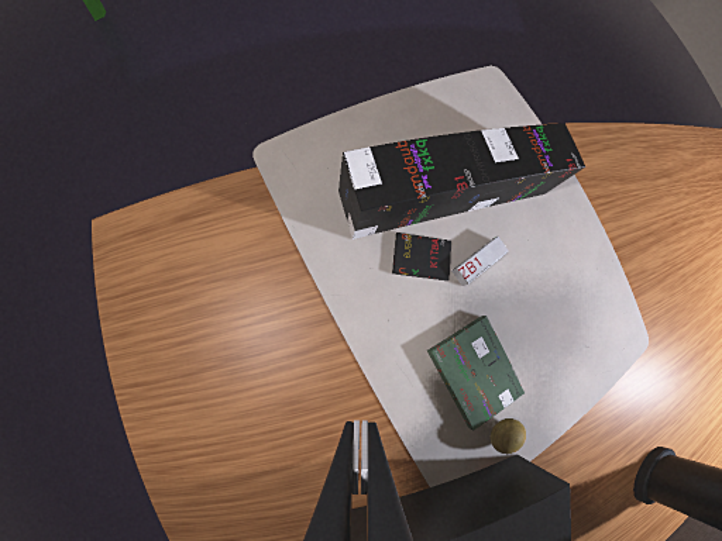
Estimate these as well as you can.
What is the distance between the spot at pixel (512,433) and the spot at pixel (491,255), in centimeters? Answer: 18 cm
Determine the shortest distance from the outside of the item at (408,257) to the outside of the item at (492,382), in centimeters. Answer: 5 cm
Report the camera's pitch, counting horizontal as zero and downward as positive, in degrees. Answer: 78°
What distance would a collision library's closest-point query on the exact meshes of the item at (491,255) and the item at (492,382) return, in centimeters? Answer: 4 cm
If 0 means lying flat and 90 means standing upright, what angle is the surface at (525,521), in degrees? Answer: 0°
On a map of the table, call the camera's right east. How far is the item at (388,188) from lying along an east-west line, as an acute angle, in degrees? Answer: 16°
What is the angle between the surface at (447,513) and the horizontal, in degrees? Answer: 90°
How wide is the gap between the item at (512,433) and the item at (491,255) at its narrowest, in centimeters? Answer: 14 cm
